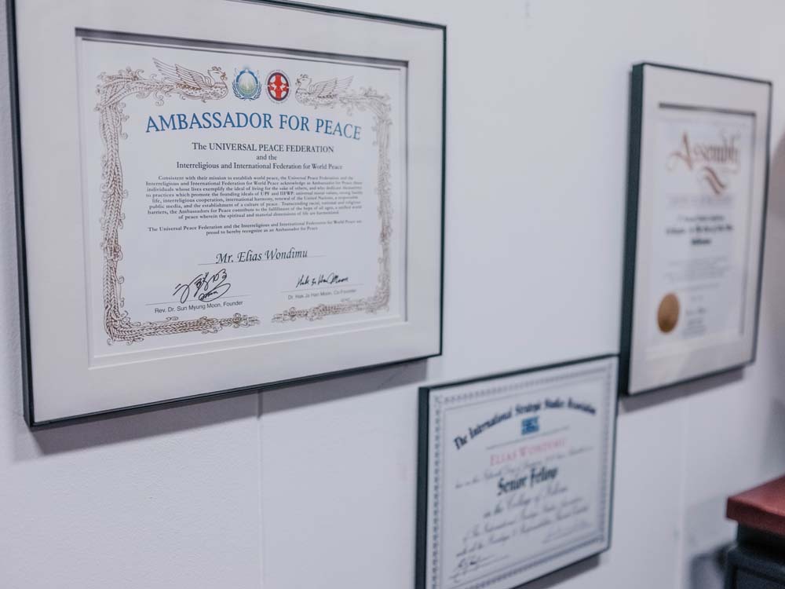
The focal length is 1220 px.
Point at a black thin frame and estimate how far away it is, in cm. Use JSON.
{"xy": [634, 219], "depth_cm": 131.5}
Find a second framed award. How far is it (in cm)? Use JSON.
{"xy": [692, 224], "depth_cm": 139.7}
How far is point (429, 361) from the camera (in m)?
1.149
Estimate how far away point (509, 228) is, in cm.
120.4
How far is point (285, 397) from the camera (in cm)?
104.5
